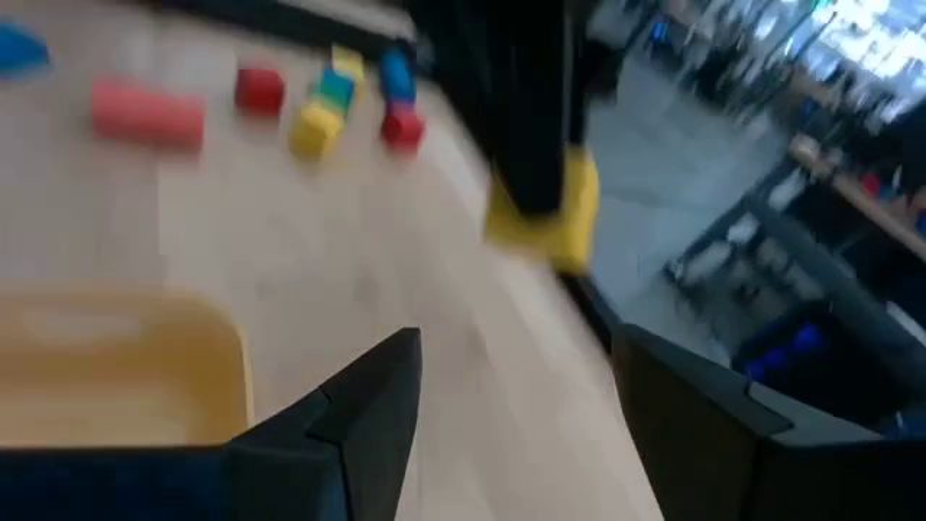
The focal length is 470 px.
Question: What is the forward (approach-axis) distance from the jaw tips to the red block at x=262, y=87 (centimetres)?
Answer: ~29.1 cm

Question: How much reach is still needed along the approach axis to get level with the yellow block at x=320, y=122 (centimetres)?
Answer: ~28.0 cm

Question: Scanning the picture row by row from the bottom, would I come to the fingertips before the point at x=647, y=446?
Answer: no

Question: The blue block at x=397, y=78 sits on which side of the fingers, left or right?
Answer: left

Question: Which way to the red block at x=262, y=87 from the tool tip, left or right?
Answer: left

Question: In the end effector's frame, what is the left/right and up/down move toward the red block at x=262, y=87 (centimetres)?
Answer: 17.0 cm to the left and 5.5 cm up

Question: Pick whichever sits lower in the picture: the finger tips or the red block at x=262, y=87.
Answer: the finger tips

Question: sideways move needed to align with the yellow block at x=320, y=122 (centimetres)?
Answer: 12.4 cm to the left

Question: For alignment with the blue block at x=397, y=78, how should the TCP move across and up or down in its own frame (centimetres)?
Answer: 8.4 cm to the left and 6.3 cm up

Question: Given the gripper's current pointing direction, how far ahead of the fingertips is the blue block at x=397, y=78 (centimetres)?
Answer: ~43.0 cm

